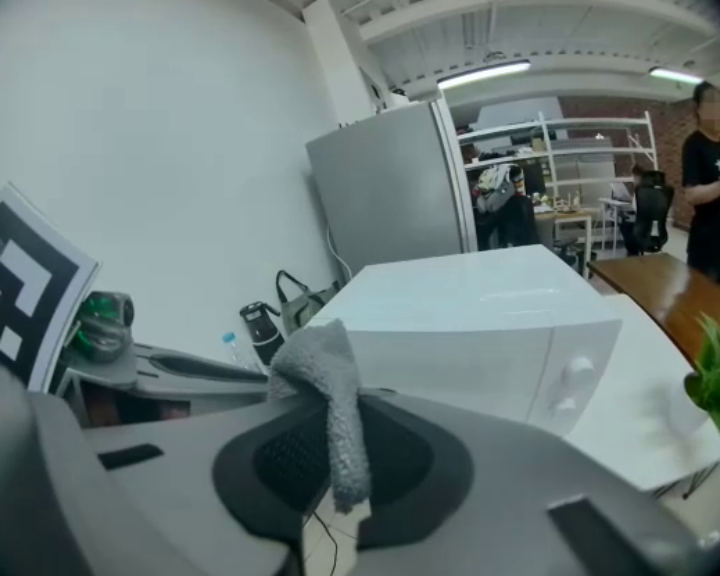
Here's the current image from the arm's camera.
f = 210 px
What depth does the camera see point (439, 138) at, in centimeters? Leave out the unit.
60.6

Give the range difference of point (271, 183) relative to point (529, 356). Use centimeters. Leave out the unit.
49.6

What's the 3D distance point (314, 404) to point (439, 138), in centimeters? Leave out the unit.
82.4

